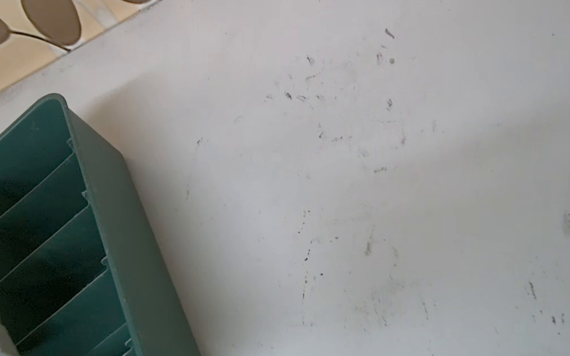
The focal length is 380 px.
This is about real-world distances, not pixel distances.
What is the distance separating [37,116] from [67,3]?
0.249 m

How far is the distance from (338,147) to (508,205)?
12.4 cm

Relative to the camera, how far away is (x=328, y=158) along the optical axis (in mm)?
308

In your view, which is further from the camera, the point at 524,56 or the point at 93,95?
the point at 93,95

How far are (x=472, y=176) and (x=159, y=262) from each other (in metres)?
0.244

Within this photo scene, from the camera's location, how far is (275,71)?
0.371 m

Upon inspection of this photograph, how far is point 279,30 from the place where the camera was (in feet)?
1.287

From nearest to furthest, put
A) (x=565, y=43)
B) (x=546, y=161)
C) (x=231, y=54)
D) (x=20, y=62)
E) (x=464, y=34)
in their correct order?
(x=546, y=161) → (x=565, y=43) → (x=464, y=34) → (x=231, y=54) → (x=20, y=62)

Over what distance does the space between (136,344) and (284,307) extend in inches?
4.21

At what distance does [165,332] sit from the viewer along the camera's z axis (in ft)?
0.780

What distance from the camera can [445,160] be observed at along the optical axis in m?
0.272

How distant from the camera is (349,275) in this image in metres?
0.261

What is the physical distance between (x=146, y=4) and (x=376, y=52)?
350mm

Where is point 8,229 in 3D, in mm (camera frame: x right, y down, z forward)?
(-251, 45, 334)

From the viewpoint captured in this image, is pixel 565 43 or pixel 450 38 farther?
pixel 450 38

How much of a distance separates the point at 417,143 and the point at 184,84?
25.1 cm

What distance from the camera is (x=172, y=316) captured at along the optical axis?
263mm

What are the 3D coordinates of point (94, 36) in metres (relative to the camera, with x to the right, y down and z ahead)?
(-0.272, -0.186, 0.557)

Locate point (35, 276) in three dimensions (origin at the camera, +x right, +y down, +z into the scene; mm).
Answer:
(-212, 79, 311)

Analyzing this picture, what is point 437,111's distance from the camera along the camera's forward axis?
29.1cm

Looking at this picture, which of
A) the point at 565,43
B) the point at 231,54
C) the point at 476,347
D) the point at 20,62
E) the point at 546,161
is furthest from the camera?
the point at 20,62

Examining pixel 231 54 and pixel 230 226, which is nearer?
pixel 230 226

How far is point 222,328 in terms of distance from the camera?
278 mm
